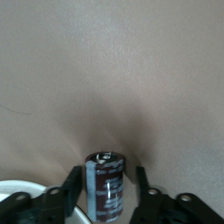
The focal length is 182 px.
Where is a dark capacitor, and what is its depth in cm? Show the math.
Pixel: (104, 187)
Edge pixels: (86, 187), (122, 187)
Apparent size = 122 - 86 = 36 px
Actual size ≈ 2.9 cm
Distance from the camera = focal length × actual size / apparent size = 182 × 2.9 / 36 = 14.7 cm
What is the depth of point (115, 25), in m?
0.14
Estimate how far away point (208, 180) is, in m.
0.15
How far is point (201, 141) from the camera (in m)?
0.15
